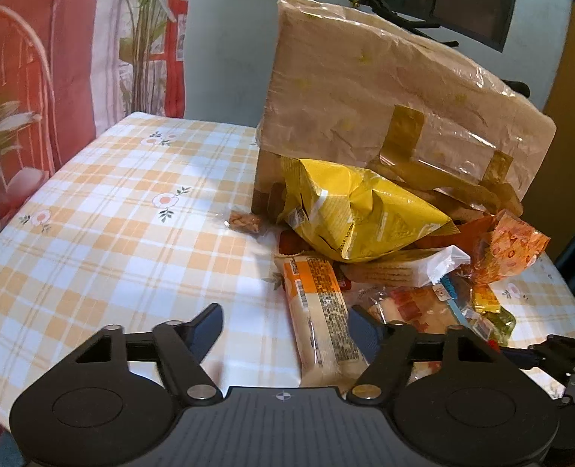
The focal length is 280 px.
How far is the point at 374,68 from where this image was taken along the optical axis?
183mm

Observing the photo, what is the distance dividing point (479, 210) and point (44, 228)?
1.560ft

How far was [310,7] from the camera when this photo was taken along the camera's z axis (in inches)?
6.55

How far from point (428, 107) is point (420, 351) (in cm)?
19.5

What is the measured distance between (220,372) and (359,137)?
8.43 inches

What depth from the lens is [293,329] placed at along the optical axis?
21.0 cm

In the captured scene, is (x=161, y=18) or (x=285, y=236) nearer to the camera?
(x=285, y=236)

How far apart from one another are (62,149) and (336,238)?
0.47 m

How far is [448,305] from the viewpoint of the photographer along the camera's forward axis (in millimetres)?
198

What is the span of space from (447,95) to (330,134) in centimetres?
10.8

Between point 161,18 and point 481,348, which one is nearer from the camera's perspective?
point 481,348

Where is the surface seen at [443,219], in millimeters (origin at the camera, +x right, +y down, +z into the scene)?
(107, -10, 172)

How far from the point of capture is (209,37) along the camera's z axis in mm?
890

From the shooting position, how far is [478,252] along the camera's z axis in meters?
0.20

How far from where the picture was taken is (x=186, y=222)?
0.911 ft

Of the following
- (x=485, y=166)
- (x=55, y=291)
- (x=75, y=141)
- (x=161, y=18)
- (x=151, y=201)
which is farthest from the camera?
(x=161, y=18)

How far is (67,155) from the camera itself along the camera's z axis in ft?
1.20

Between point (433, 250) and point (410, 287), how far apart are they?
0.114 ft

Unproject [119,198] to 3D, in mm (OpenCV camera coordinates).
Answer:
(-196, -43, 286)

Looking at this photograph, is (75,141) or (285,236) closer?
(285,236)

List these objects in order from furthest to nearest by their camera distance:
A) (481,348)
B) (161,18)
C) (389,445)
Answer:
(161,18), (481,348), (389,445)

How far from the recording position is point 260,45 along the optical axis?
1083mm

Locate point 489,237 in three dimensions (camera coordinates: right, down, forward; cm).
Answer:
(16.2, 0.2, 18.4)
